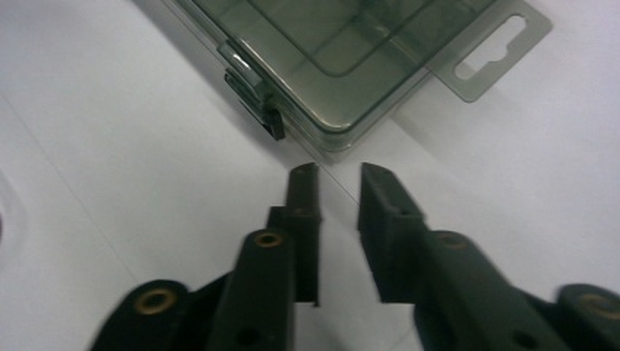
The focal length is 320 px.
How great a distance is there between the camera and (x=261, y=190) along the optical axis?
0.456 feet

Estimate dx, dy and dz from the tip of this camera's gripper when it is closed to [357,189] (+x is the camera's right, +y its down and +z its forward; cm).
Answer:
(1.2, -0.3, 2.3)

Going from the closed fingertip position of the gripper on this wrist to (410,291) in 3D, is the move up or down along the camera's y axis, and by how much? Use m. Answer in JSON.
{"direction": "down", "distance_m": 0.020}

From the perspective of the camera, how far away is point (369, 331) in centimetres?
12.4

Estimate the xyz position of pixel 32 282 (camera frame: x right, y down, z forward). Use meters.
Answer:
(-0.122, 0.047, 0.140)

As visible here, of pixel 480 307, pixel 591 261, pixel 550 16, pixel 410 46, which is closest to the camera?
pixel 480 307

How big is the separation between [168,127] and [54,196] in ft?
0.203

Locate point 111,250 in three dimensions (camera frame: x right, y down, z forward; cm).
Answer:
(-8.7, 3.3, 14.0)

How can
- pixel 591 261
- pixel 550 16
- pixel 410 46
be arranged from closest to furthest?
pixel 410 46 < pixel 591 261 < pixel 550 16

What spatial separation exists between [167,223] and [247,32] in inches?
3.48

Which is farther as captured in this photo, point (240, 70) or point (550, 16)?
point (550, 16)

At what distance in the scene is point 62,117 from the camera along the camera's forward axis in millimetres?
156

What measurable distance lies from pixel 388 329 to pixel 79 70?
0.190 meters

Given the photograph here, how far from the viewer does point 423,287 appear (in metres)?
0.069

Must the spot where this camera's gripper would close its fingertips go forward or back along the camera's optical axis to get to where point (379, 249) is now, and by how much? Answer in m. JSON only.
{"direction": "back", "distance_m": 0.031}

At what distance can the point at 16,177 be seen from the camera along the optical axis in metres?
0.151

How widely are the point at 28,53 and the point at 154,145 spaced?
9.1 centimetres

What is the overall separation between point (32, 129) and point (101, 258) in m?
0.076

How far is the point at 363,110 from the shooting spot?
93 millimetres

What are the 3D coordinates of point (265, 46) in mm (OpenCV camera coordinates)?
(-14, -41, 99)

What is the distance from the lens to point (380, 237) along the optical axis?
0.081 metres

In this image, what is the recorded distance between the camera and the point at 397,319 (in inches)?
4.87

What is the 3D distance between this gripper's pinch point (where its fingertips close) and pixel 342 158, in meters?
0.031

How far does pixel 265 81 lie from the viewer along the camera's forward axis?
0.102 m

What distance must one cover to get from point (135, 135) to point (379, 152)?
0.114m

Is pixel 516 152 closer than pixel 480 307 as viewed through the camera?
No

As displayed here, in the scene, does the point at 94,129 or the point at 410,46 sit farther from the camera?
the point at 94,129
